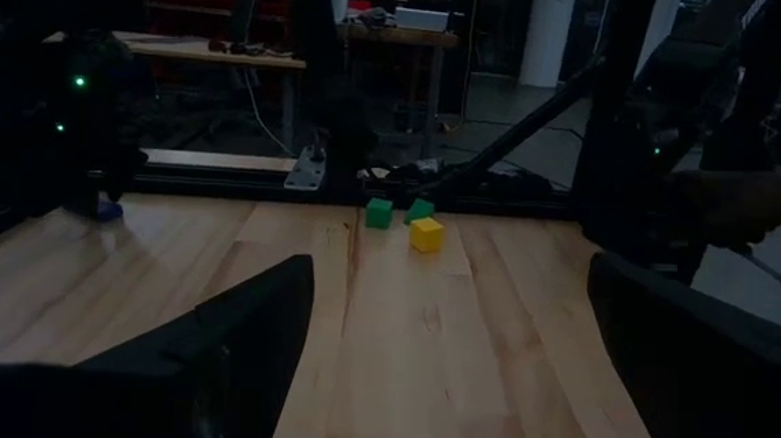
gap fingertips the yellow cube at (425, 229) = 43.1 cm
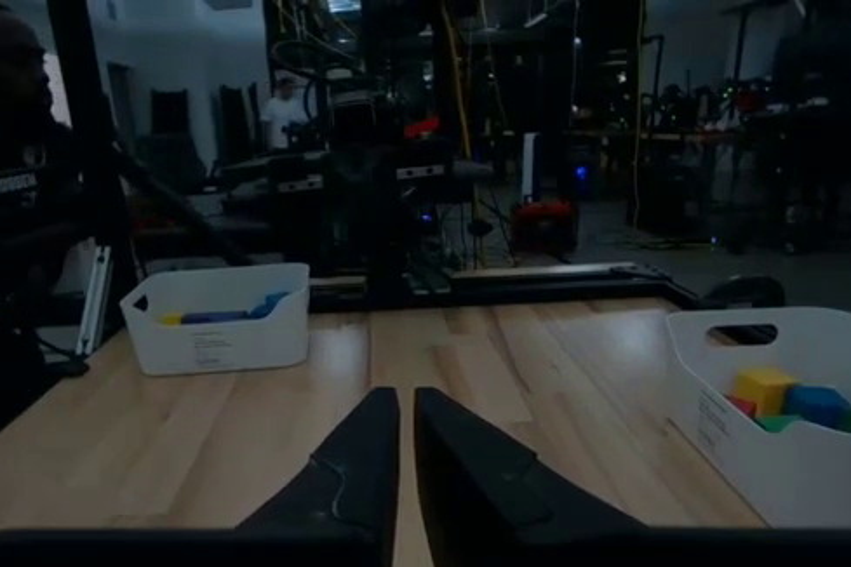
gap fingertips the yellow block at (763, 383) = 43.6 cm
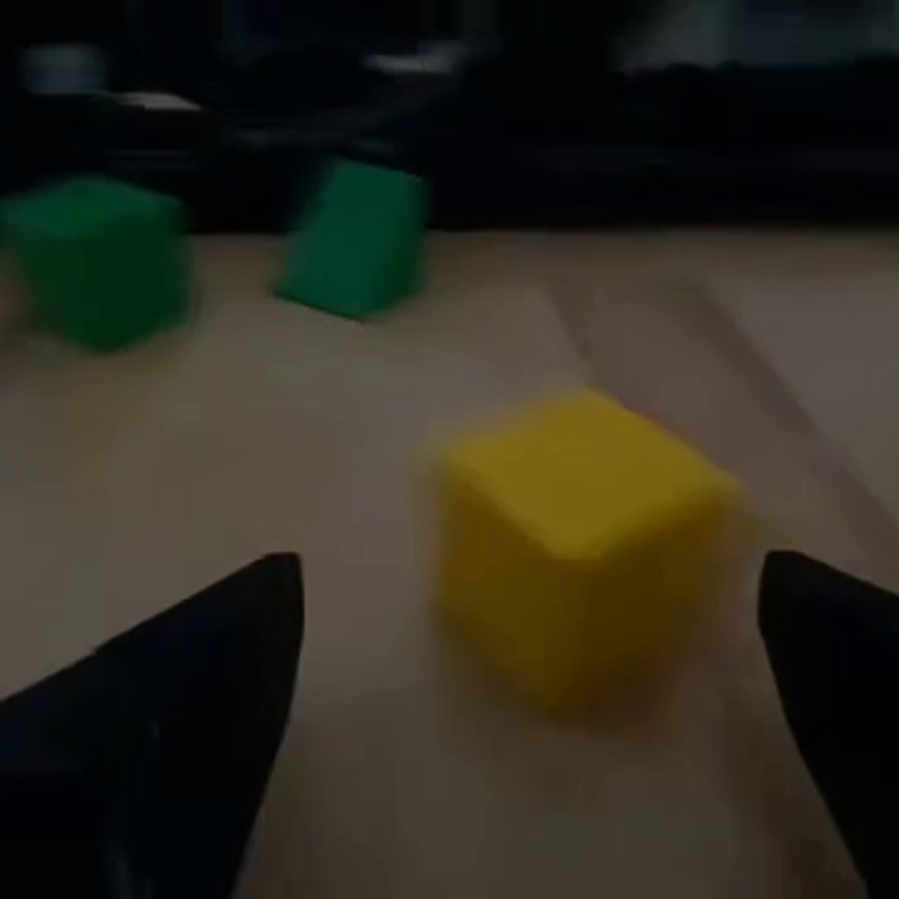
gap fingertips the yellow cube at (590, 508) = 1.5 cm
